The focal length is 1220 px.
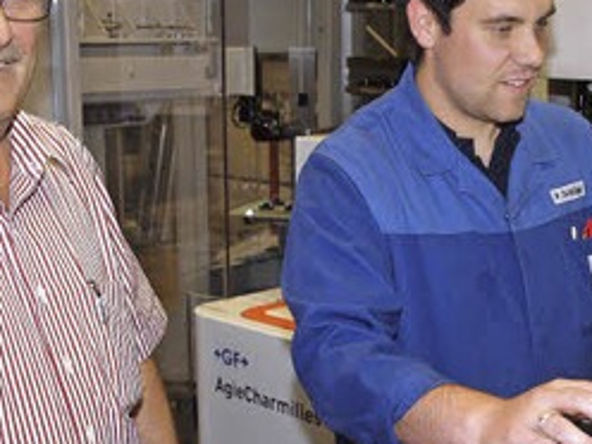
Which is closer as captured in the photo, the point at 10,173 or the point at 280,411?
the point at 10,173

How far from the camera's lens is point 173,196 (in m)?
3.29

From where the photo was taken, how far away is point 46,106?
2.28m

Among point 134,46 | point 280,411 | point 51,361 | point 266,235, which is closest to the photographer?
point 51,361

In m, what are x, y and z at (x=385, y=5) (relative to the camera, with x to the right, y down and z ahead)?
(0.24, -0.58, 3.31)

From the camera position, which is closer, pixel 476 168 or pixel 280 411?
pixel 476 168

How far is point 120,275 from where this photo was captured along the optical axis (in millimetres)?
1583

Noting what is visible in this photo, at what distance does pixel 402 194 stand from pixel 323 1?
7.17 feet

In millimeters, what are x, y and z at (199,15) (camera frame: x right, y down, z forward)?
(-238, -514, 3125)

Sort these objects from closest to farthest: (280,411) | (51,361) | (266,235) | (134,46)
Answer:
(51,361)
(280,411)
(134,46)
(266,235)

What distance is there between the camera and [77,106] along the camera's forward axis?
90.8 inches

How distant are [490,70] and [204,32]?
1.74 meters

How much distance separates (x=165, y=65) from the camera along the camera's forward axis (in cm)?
293

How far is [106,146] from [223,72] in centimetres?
38

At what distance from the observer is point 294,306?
4.53 ft

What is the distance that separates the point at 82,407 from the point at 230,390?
3.03ft

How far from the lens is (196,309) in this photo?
7.89 feet

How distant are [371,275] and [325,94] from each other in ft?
7.38

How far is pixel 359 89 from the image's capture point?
3.45 m

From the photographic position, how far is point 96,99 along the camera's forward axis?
284cm

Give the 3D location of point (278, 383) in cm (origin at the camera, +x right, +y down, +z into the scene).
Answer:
(-3, 29, 218)

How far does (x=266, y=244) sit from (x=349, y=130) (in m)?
1.93

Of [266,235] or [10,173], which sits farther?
[266,235]
